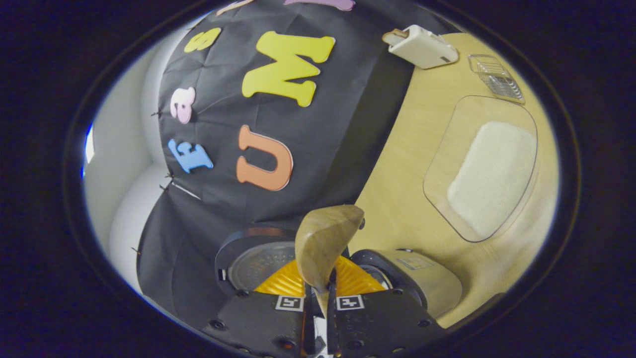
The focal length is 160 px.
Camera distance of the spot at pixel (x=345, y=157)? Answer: 65.5 centimetres.
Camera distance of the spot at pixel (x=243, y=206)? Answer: 83.7 centimetres.
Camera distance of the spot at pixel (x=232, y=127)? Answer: 61.5 centimetres.
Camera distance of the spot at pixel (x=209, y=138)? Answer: 65.4 centimetres.
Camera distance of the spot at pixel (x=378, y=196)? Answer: 59.7 centimetres.
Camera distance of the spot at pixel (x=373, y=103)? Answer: 50.4 centimetres.
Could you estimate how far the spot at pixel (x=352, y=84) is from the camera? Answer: 46.5 centimetres.
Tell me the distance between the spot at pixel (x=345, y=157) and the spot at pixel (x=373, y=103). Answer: 28.1 centimetres.
